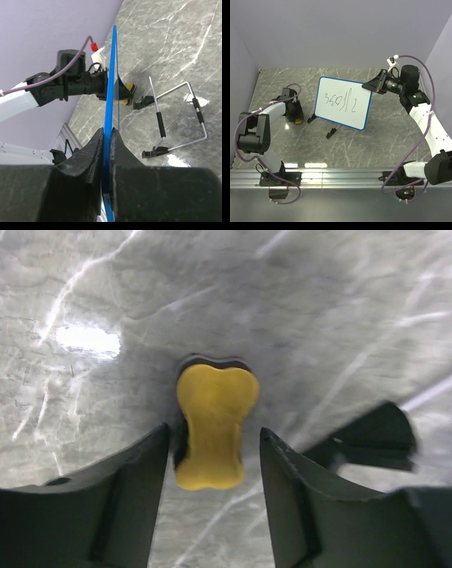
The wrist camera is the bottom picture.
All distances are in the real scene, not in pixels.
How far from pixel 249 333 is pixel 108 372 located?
0.070 metres

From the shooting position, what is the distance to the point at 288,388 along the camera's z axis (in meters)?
0.151

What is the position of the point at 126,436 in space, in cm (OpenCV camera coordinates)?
(-5.4, 2.0, 15.0)

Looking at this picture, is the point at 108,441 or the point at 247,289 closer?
the point at 247,289

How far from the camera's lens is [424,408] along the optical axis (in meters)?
0.173

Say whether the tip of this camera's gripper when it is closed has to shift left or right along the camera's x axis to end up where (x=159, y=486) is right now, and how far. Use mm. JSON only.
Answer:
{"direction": "left", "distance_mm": 24}

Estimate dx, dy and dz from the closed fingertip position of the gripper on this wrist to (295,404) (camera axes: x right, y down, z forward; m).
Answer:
(0.046, -0.016, 0.008)

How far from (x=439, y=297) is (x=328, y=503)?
0.145 m

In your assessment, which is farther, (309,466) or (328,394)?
(328,394)

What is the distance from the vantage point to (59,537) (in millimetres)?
56

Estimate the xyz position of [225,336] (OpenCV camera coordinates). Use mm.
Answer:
(0, -31, 132)

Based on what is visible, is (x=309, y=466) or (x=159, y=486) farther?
(x=159, y=486)

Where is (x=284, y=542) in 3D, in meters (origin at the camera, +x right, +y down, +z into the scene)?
(0.018, 0.044, 0.085)

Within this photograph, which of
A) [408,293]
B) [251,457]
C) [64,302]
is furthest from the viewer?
[251,457]

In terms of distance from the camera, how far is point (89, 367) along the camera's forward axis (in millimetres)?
129

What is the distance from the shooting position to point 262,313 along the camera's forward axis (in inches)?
5.09

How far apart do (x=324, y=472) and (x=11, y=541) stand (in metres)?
0.078

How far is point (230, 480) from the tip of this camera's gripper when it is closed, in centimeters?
2.8

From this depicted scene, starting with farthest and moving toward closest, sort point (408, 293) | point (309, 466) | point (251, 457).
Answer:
point (251, 457), point (408, 293), point (309, 466)

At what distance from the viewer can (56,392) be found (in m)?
0.132

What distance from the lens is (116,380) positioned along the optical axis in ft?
0.440

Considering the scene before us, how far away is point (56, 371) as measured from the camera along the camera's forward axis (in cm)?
12.8

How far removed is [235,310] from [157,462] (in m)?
0.078

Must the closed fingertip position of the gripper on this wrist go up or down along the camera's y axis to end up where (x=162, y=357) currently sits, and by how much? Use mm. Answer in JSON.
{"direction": "up", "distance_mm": 39}

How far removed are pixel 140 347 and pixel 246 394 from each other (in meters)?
0.054

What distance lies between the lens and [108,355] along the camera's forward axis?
12.8cm

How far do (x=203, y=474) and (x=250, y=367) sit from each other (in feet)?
0.200
